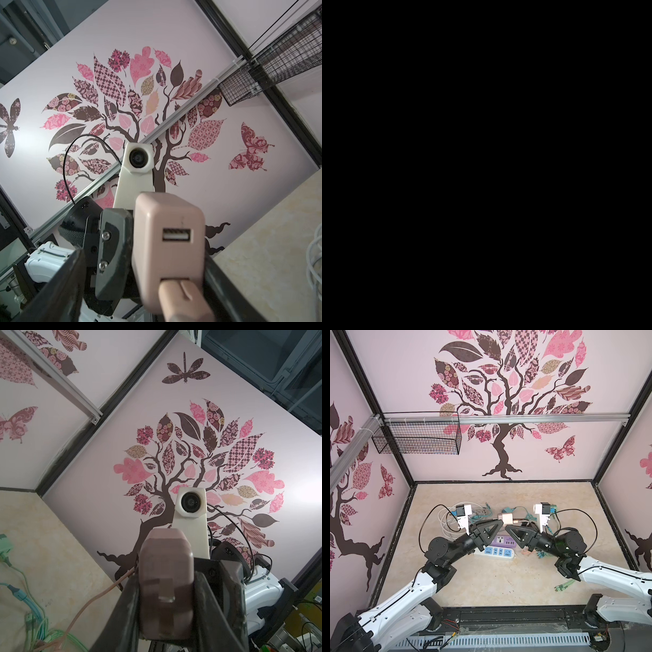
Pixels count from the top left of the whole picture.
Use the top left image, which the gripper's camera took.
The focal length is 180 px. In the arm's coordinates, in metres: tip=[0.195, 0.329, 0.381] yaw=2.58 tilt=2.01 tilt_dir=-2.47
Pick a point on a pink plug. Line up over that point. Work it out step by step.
Pink plug: pixel (182, 301)
Spot straight below the gripper: (135, 256)
Gap right in the image ≈ 0.013 m
Gap up in the image ≈ -0.032 m
Image right, in the arm's axes = (cos(yaw), sin(yaw)) = (cos(2.58), sin(2.58)) = (-0.846, 0.533)
Image up, in the arm's axes = (-sin(yaw), cos(yaw)) = (-0.533, -0.846)
Move = gap right · image right + gap up · image up = 0.013 · (-0.846, 0.533) + (-0.032) · (-0.533, -0.846) = (0.006, 0.034) m
New position = tip + move = (0.195, 0.329) + (0.006, 0.034) = (0.201, 0.363) m
Length of the move = √(0.006² + 0.034²) = 0.035 m
Lined up before the move (within 0.02 m)? 0.035 ≥ 0.02, so no
